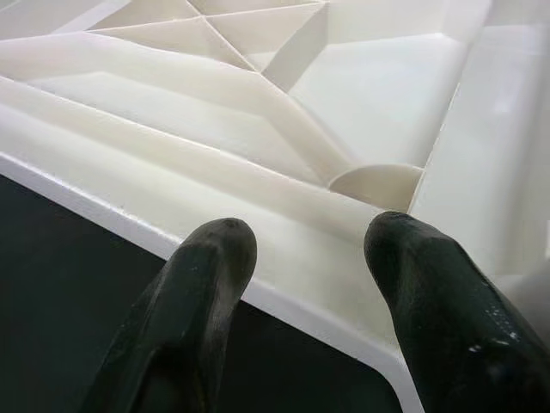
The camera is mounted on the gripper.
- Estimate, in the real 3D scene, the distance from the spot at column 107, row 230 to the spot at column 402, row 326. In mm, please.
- Roughly 143 mm.
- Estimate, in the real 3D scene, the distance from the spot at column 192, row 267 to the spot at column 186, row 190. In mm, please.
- Roughly 90 mm.
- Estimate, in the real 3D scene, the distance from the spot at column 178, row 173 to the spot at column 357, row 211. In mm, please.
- Roughly 82 mm.
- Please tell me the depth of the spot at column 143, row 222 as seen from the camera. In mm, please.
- Roughly 146 mm.
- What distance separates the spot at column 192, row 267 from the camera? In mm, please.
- Roughly 69 mm.
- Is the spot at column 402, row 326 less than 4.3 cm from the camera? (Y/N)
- N.
